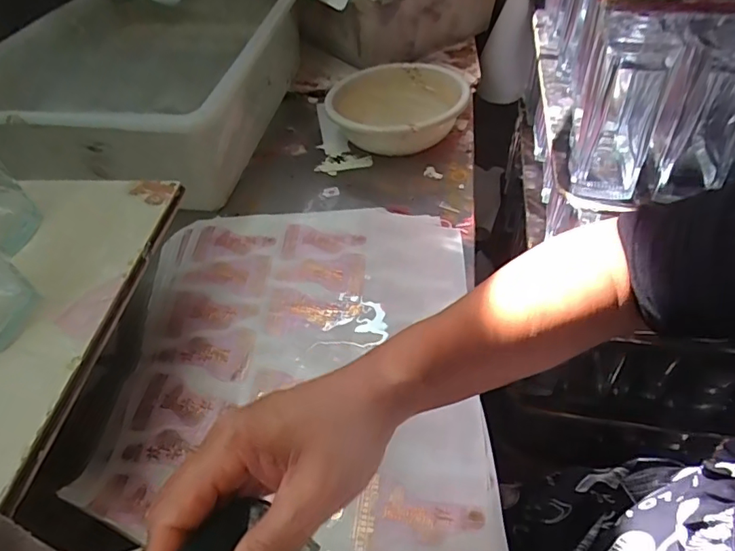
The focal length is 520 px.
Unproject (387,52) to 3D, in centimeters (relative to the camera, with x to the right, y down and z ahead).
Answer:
(3.3, -37.6, 88.0)

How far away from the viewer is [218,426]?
0.750ft

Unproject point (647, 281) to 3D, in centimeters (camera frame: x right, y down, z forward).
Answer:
(17.2, 0.4, 32.1)

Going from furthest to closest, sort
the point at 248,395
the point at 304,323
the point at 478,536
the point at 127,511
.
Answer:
the point at 304,323
the point at 248,395
the point at 127,511
the point at 478,536

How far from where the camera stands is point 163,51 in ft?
2.663

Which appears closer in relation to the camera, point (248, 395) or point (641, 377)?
point (248, 395)

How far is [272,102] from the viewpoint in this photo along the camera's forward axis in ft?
2.570

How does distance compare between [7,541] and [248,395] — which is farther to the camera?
[248,395]

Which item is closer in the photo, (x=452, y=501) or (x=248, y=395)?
(x=452, y=501)

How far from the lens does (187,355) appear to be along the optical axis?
520 mm

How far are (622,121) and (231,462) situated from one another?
0.561 metres

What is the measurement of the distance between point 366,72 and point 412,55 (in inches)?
8.63

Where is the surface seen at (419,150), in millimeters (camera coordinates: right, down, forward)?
(71, -170, 706)

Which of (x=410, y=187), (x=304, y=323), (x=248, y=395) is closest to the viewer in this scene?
(x=248, y=395)

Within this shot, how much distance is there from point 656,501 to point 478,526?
13.1 centimetres

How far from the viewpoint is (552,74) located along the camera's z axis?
2.236 feet

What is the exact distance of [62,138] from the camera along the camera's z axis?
576 mm

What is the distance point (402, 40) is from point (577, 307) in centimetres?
69.1

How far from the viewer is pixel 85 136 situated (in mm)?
568

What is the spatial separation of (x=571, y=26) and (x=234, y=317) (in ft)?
1.847

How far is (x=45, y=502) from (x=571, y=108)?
2.169ft

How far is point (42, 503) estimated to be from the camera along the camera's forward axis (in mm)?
417

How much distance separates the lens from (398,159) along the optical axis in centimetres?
71.6
